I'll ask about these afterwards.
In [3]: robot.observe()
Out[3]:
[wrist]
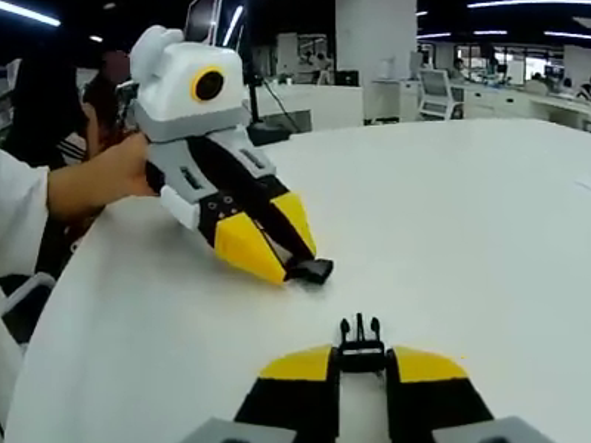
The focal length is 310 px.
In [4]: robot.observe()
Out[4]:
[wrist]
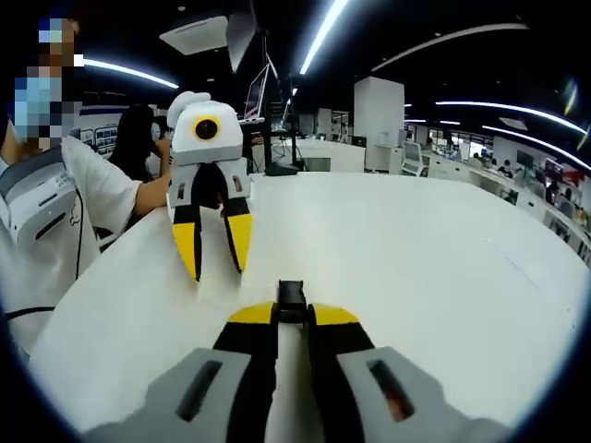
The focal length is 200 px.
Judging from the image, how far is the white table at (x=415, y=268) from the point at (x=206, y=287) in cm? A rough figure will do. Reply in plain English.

About 21 cm.

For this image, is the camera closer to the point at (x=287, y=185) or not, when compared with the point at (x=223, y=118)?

No

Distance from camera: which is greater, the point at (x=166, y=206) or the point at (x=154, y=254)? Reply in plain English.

Farther: the point at (x=166, y=206)

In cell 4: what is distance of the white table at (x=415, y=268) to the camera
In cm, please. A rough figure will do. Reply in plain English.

Around 17 cm.

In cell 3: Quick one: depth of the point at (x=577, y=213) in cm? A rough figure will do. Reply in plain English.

Its depth is about 21 cm.

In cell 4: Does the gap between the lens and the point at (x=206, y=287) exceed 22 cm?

No

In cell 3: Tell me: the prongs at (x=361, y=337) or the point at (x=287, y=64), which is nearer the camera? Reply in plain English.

The prongs at (x=361, y=337), by the look of it.

